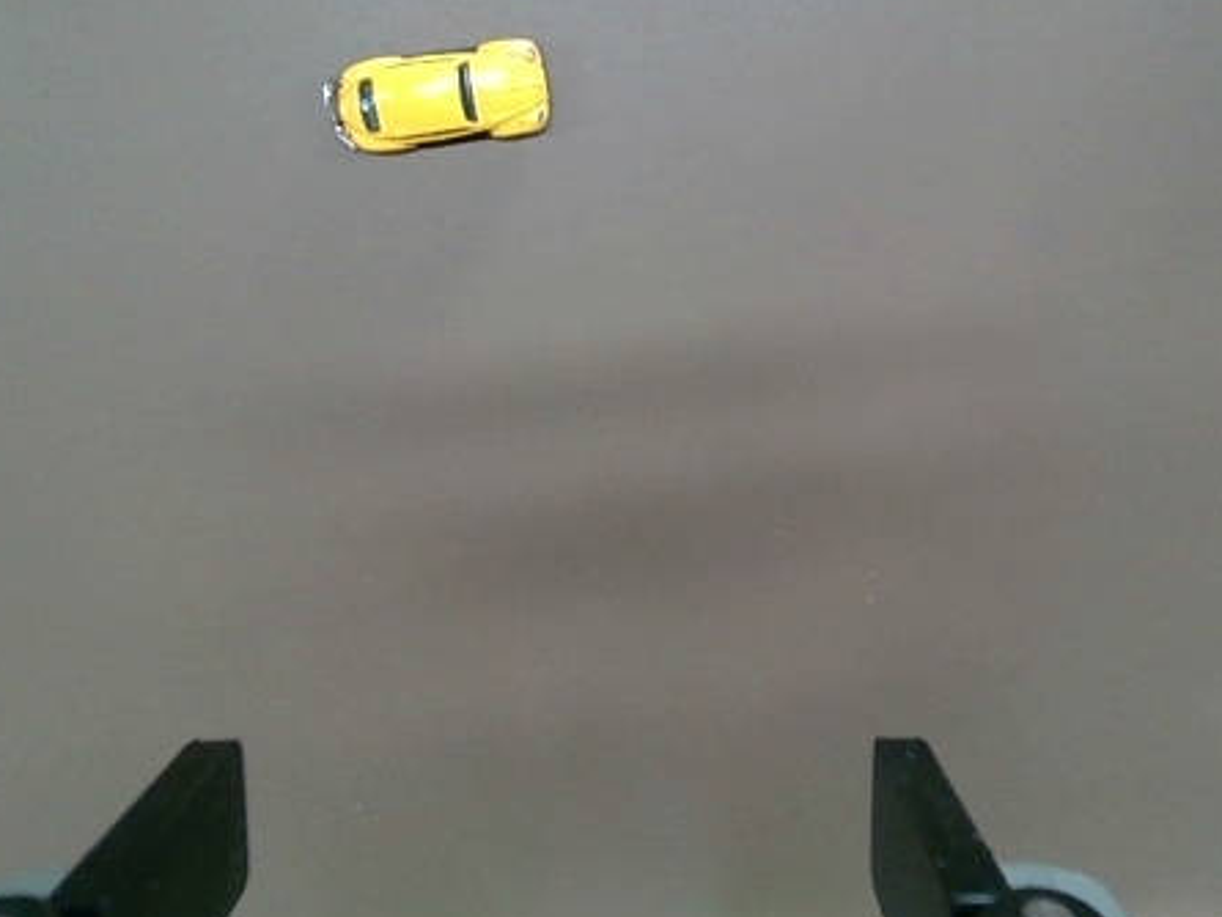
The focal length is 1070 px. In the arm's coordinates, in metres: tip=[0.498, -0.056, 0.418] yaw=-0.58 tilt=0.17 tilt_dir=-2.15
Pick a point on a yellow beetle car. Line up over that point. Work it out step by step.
Yellow beetle car: at (391, 105)
Spot straight below the gripper: (608, 270)
Gap right in the picture ≈ -0.105 m
Gap up in the picture ≈ 0.090 m
Picture right, in the arm's axes = (cos(yaw), sin(yaw)) = (cos(-0.58), sin(-0.58)) = (0.836, -0.548)
Picture up, in the arm's axes = (-sin(yaw), cos(yaw)) = (0.548, 0.836)
Move = gap right × picture right + gap up × picture up = -0.105 × (0.836, -0.548) + 0.090 × (0.548, 0.836) = (-0.038, 0.133) m
New position = tip + move = (0.498, -0.056) + (-0.038, 0.133) = (0.460, 0.077) m
Length of the move = √((-0.038)² + 0.133²) = 0.138 m
Already lined up (within 0.02 m)? 0.138 ≥ 0.02, so no
